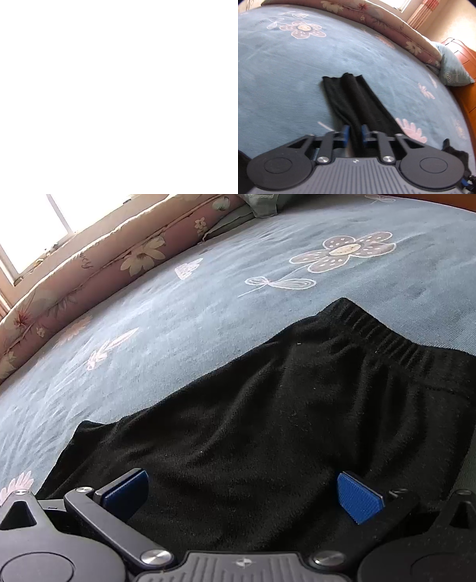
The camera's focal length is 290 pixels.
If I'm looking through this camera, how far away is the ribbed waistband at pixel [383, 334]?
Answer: 17.3 cm
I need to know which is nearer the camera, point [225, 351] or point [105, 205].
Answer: point [225, 351]
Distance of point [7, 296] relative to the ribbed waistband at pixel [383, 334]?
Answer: 295.6 cm
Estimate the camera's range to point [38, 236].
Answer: 189.7 cm
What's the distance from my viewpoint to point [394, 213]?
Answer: 41.7 cm
